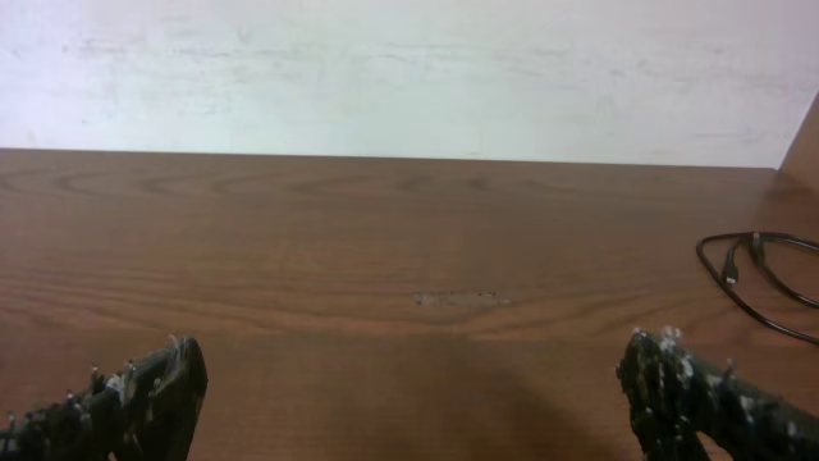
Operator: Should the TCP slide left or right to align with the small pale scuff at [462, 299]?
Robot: Right.
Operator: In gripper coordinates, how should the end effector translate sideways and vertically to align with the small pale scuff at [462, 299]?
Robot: Right by 47 millimeters and down by 132 millimeters.
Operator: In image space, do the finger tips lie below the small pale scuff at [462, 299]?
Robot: Yes.
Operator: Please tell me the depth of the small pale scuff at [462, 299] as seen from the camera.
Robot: 357 millimeters.
